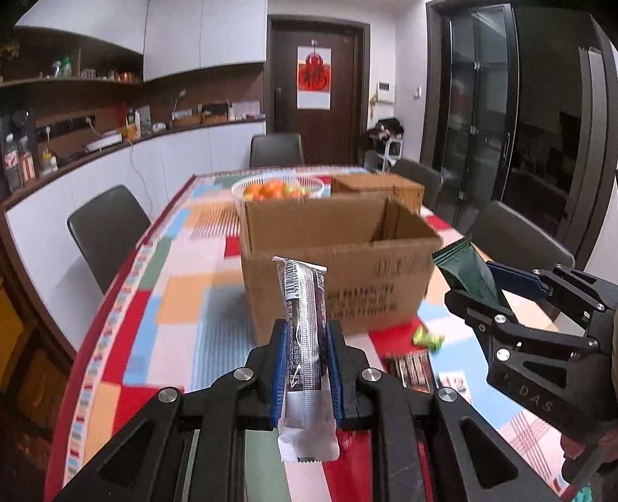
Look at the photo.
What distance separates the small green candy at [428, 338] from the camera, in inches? 11.9 inches
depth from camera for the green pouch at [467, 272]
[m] 0.143 metres
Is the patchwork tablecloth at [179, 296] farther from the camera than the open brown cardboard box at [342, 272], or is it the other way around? The patchwork tablecloth
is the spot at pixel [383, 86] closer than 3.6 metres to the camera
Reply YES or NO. YES
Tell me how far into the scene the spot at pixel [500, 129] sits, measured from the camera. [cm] 106.1 centimetres
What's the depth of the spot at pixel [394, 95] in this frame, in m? 2.019 metres
